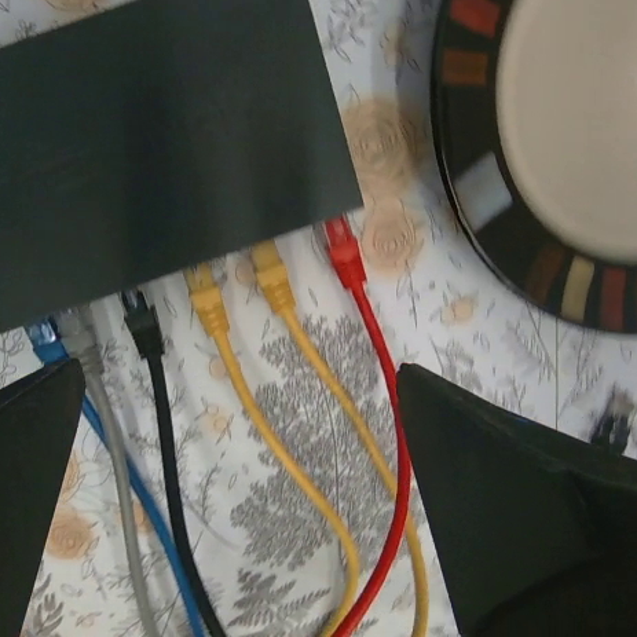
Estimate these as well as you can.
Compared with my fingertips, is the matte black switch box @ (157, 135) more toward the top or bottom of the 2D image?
top

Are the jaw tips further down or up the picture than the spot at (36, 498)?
up

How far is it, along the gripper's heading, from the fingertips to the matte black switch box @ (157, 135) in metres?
0.10 metres

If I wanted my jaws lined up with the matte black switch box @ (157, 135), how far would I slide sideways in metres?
0.03 metres left

